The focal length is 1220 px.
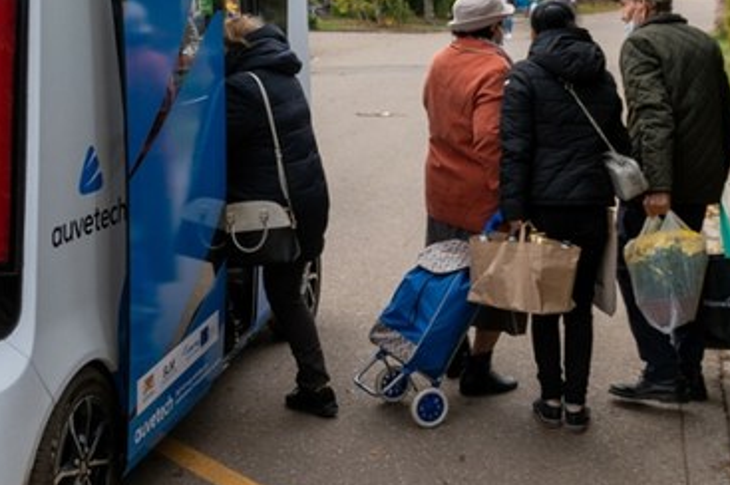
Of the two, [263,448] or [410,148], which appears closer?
[263,448]

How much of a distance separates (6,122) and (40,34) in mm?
285

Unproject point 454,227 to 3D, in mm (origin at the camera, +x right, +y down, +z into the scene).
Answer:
(402, -73, 5736)

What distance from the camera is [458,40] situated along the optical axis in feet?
18.3

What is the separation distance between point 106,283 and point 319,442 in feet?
5.04

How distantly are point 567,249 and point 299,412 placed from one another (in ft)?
4.72

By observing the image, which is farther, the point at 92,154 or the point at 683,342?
the point at 683,342

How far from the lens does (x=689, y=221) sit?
19.3 ft

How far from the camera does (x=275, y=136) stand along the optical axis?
5.18 metres

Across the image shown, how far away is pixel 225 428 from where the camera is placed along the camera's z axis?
17.9 ft

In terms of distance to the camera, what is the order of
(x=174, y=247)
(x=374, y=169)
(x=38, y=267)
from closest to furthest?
(x=38, y=267) < (x=174, y=247) < (x=374, y=169)

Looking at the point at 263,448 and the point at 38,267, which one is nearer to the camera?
the point at 38,267

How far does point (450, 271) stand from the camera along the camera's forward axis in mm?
5437

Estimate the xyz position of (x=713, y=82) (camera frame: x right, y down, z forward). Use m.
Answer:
(1.52, -0.71, 5.61)

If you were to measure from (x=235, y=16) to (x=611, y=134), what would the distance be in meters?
1.69

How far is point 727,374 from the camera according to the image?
6525 millimetres

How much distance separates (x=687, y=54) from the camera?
5.58 meters

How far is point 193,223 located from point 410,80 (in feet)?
56.2

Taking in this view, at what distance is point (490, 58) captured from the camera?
5482 millimetres

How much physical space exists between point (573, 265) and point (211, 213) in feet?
4.88

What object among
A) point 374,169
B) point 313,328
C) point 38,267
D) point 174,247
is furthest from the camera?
point 374,169

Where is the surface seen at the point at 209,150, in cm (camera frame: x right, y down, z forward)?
(-63, -37, 492)

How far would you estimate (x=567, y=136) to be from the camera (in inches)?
207
